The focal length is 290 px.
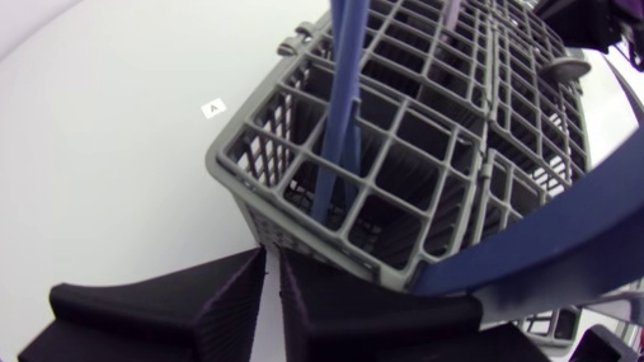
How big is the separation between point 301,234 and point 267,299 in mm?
100

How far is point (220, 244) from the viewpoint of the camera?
17.9 cm

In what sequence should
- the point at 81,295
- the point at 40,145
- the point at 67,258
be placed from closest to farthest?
the point at 81,295, the point at 67,258, the point at 40,145

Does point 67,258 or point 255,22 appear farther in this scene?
point 255,22

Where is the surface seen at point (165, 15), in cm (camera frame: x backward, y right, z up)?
(-26.4, -17.9, 19.9)

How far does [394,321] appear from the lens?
39 millimetres

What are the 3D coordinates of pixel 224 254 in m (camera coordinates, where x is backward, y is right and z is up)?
(-0.177, -0.063, -0.049)

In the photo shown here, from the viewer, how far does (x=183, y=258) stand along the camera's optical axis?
171mm

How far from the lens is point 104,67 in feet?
0.733

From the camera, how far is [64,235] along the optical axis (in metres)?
0.156

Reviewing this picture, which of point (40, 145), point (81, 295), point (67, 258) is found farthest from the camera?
point (40, 145)

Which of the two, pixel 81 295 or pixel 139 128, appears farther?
pixel 139 128

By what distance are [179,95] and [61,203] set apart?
0.468 feet

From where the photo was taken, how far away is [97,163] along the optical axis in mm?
184

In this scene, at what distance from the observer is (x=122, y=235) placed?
0.551ft

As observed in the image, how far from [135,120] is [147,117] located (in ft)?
0.041

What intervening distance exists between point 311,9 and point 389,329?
33.7 centimetres

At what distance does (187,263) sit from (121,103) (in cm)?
16.2

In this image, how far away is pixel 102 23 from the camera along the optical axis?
0.252 meters

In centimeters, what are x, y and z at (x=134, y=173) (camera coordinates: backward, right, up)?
(-18.7, -14.3, 0.6)

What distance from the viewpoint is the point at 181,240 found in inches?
6.91

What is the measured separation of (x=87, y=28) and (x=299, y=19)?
11.35 inches

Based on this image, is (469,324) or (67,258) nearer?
(469,324)
